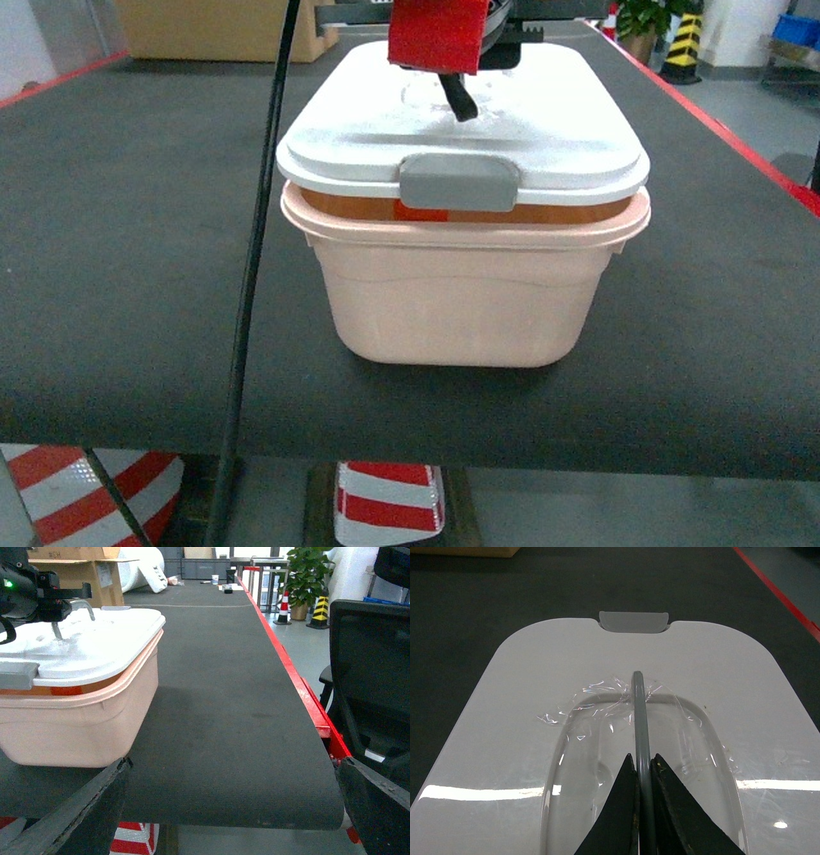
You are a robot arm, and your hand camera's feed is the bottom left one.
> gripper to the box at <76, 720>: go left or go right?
Looks like left.
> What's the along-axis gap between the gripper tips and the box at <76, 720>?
It's 182 millimeters.
